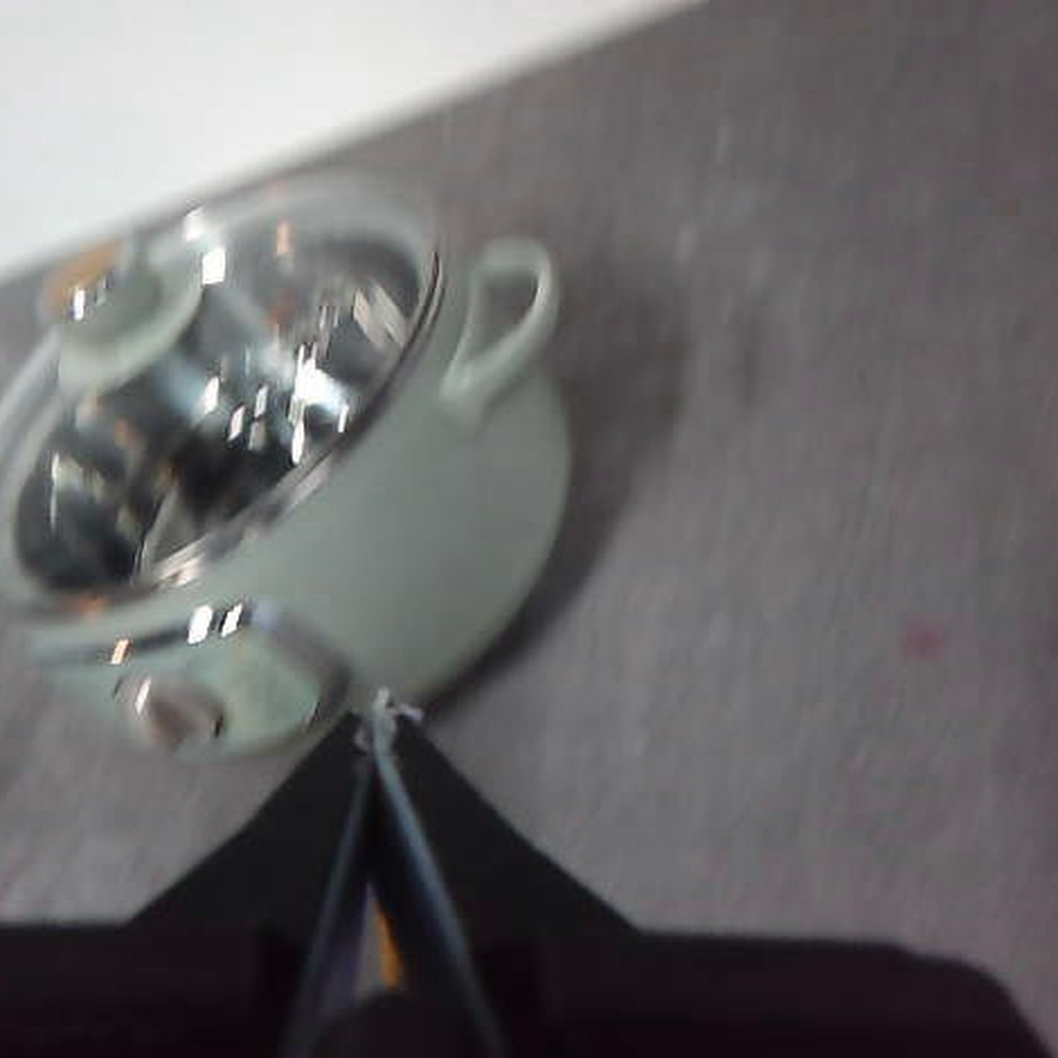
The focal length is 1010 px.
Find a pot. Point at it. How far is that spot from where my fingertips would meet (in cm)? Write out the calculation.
Where the fingertips would meet: at (392, 780), depth ≈ 12.3 cm
Pot: at (138, 527), depth ≈ 50.5 cm
Forward = object depth − fingertip depth = 50.5 − 12.3 = 38.2 cm
Right of the fingertips ≈ -12.4 cm
Down from the fingertips ≈ -3.4 cm
Straight-line distance = √(forward² + right² + down²) = √(38.2² + (-12.4)² + (-3.4)²) = 40.3 cm
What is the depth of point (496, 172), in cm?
64.1
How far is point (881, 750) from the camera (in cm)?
31.5
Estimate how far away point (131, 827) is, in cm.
46.9
